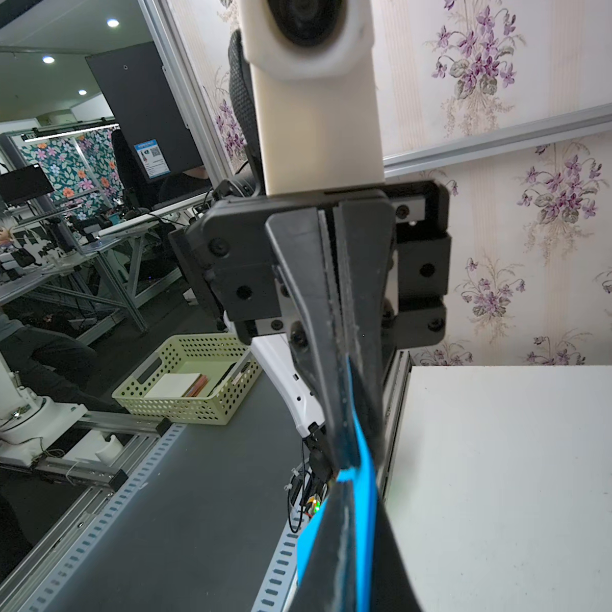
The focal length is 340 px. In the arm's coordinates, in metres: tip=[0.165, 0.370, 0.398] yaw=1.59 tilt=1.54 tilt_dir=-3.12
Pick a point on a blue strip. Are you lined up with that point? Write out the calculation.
Blue strip: at (363, 476)
Going straight down, the gripper lands at: (349, 500)
Gap right in the image: about 0.008 m
Gap up in the image: about -0.010 m (measured in the arm's xy plane; from this camera angle, the point appears above the landing spot)
Image right, in the arm's axes = (cos(yaw), sin(yaw)) = (cos(1.59), sin(1.59)) = (-0.019, 1.000)
Image up, in the arm's axes = (-sin(yaw), cos(yaw)) = (-1.000, -0.019)
Move = gap right * image right + gap up * image up = 0.008 * (-0.019, 1.000) + (-0.010) * (-1.000, -0.019) = (0.010, 0.008) m
Goal = tip + move = (0.165, 0.370) + (0.010, 0.008) = (0.175, 0.378) m
Length of the move = sqrt(0.010^2 + 0.008^2) = 0.013 m
Lined up (within 0.02 m)? 0.013 < 0.02, so yes
